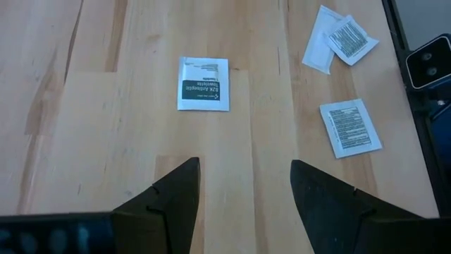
### Tell me the horizontal and vertical moves to align the end effector with the mid-table packet located at (203, 85). Use m. Round it. Return JSON. Count right and down as positive.
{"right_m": -0.03, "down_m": -0.02}

### The mid-table packet located at (203, 85): how far in front of the fingers, along the direction the hand points in m? Round it. Return JSON.
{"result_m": 0.13}

